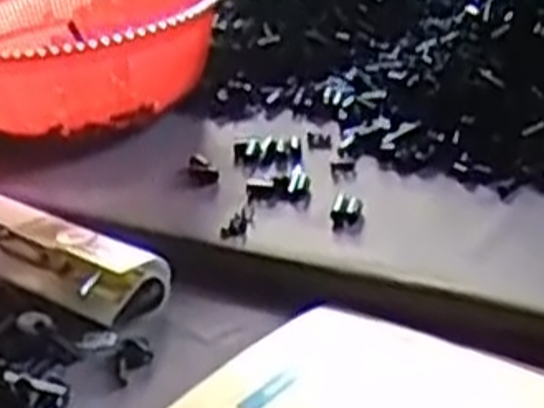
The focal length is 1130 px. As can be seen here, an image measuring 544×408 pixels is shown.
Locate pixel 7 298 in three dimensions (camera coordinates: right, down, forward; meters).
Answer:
(-0.157, 0.057, 0.698)

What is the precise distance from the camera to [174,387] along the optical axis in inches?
23.46

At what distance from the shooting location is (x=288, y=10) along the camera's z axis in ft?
3.171

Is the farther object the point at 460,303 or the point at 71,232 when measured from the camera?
the point at 71,232

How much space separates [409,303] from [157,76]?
298 mm

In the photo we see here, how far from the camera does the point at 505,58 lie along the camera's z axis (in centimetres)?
77.2

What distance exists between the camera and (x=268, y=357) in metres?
0.583

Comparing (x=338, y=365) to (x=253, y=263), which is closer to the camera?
(x=338, y=365)

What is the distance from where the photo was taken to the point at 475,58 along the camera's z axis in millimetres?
791

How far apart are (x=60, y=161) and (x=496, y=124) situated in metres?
0.330

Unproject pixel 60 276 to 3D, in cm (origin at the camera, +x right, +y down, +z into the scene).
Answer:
(-12.6, 4.4, 69.6)

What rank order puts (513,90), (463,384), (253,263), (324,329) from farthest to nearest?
(513,90) → (253,263) → (324,329) → (463,384)

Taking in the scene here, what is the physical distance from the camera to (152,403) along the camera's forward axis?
585 millimetres

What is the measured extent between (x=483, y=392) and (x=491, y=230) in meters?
0.156

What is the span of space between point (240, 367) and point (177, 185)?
223 millimetres

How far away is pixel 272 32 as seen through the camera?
937mm

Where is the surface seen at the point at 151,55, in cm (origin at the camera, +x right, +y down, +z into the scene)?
(-8.4, -10.5, 82.1)

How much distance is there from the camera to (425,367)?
0.569 metres

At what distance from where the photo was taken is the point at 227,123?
86.7 centimetres

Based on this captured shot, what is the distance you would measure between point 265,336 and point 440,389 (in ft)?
0.358

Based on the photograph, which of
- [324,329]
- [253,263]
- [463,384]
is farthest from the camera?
[253,263]

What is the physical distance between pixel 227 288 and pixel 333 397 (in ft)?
0.500

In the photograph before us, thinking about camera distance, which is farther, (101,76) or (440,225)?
(101,76)
